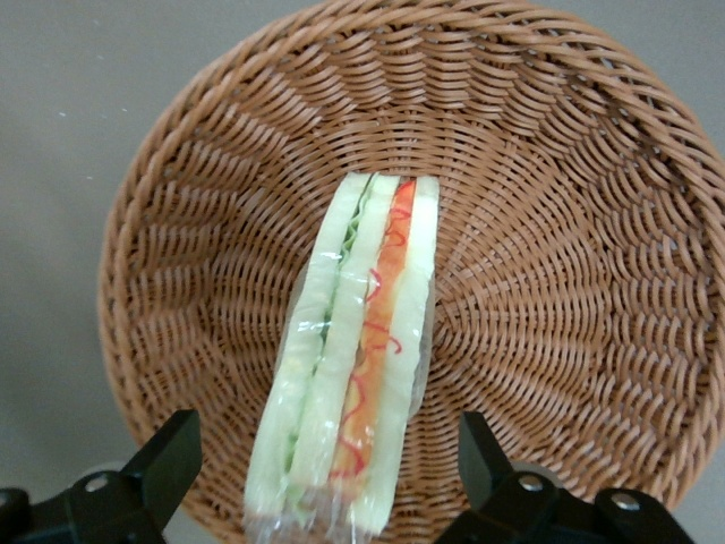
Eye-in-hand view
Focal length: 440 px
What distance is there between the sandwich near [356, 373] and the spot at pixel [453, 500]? 0.148 m
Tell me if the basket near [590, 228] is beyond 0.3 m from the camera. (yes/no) No
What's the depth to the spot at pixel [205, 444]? 0.236 m
